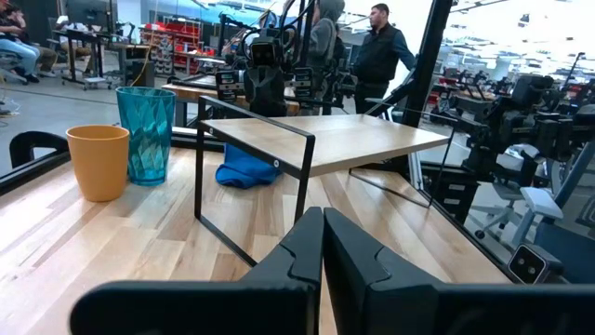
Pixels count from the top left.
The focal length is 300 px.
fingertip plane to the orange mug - 0.30 metres
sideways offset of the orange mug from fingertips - left by 0.29 metres
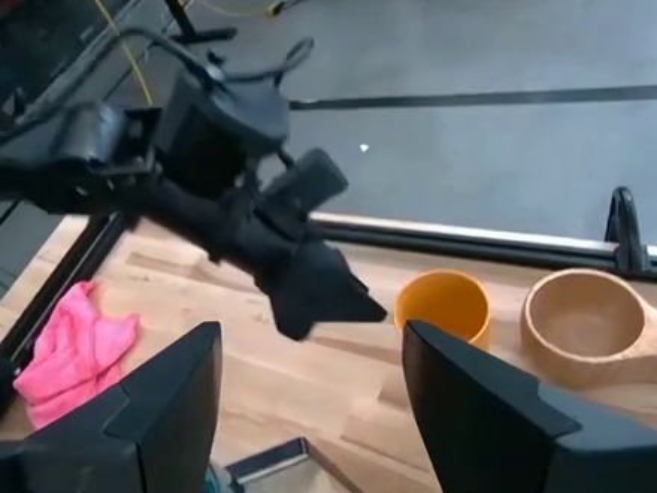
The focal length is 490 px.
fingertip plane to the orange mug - 0.32 metres
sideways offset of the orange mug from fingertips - right by 0.15 metres
